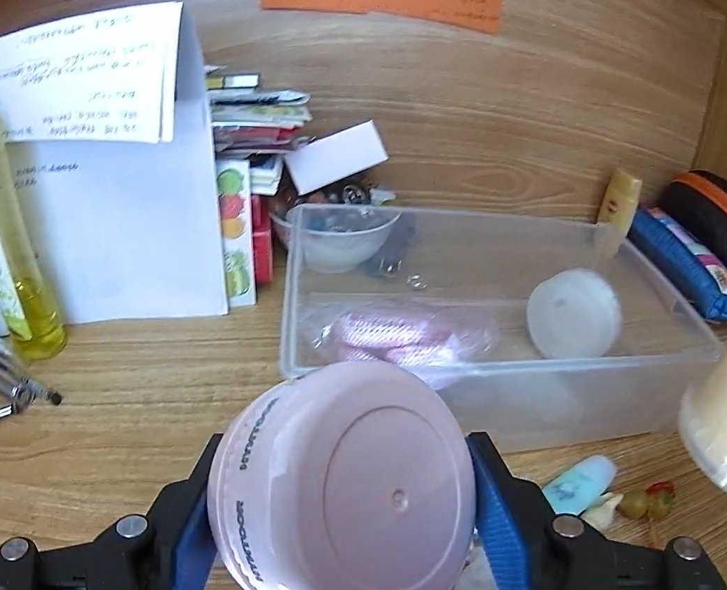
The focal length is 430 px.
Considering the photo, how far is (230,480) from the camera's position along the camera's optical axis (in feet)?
0.233

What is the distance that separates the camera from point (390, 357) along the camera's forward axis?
0.615 feet

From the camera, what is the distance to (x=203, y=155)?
0.237m

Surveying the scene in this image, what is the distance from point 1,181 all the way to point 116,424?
6.59 inches

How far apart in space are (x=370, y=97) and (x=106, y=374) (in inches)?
12.16

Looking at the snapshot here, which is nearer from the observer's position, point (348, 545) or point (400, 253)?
point (348, 545)

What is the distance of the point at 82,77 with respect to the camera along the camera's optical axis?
0.163 meters

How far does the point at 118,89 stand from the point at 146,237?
4.57 inches

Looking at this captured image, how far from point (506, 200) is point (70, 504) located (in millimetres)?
457

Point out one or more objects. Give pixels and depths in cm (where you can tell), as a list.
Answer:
- pink cord [393,330]
- white round box [572,313]: 25.4 cm
- round pink jar [345,509]: 7.2 cm
- small bowl [341,237]: 30.8 cm
- clear plastic bin [498,401]

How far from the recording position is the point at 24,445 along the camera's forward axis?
186 mm

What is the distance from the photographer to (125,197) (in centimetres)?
24.2

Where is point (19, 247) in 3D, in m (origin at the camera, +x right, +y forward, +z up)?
(-0.221, 0.212, 0.037)

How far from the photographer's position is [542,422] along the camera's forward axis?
208 mm

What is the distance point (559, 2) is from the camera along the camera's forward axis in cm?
31.6

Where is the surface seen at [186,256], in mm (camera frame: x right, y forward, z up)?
(-120, 276, 28)

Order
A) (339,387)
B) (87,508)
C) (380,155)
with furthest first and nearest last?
1. (380,155)
2. (87,508)
3. (339,387)

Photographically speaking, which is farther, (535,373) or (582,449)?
(582,449)
